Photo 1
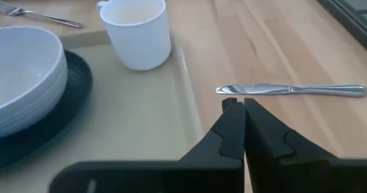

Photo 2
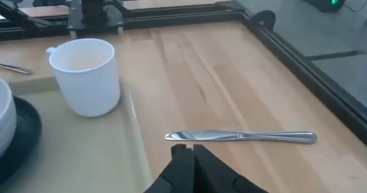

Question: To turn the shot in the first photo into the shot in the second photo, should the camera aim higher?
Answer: yes

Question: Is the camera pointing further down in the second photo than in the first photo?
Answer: no

